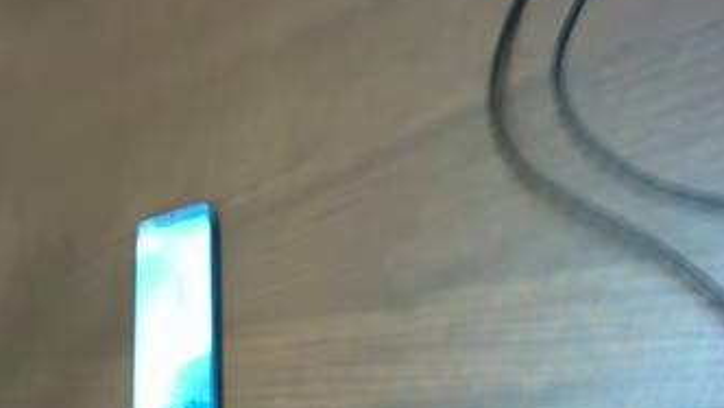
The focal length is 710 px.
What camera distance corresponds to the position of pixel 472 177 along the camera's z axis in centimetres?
42.3

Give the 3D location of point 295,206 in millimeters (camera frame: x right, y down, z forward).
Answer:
(-46, 2, 479)

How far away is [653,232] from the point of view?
0.367 meters

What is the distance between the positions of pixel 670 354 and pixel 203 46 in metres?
0.406

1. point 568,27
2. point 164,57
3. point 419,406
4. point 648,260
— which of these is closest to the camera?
point 648,260

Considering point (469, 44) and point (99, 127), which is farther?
point (99, 127)

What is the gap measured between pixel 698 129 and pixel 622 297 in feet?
0.303

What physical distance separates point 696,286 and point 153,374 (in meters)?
0.345

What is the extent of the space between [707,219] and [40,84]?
0.583m

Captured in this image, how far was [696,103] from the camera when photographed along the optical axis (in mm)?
377

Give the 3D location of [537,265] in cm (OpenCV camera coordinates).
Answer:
(9.4, 3.4, 38.9)

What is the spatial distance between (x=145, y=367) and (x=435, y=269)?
226mm

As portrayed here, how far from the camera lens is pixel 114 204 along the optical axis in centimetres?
56.6

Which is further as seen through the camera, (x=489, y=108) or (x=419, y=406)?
(x=489, y=108)

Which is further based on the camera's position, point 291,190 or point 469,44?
point 291,190

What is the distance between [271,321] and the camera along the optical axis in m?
0.458

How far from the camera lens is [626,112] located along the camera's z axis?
1.288 ft

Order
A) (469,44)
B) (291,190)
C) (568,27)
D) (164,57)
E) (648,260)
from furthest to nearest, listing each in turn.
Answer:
(164,57) > (291,190) > (469,44) > (568,27) > (648,260)

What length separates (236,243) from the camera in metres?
0.493

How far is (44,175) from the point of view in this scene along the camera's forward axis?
0.624 m

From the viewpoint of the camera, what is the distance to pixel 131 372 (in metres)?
0.503

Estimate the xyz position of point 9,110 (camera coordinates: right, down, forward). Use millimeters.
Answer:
(-349, -93, 683)

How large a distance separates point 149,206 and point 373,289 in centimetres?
21.5
